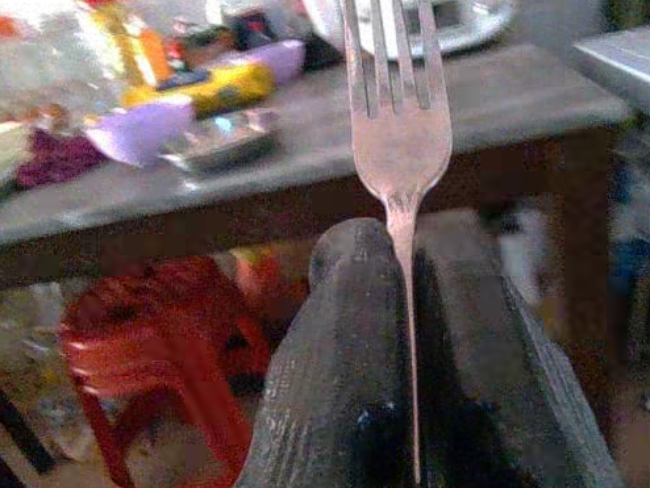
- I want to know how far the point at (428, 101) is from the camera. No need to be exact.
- Close to 12 centimeters.
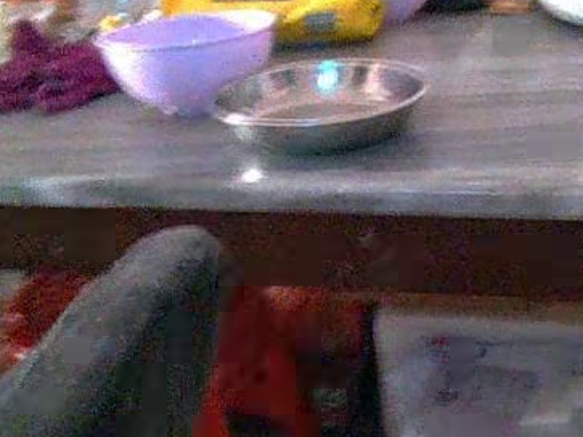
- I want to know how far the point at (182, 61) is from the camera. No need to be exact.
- Close to 49 centimeters.
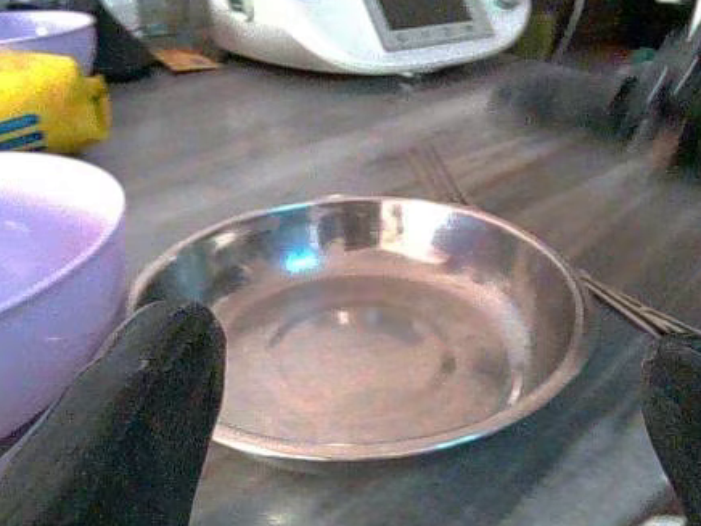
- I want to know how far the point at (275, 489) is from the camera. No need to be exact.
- Close to 18 centimeters.
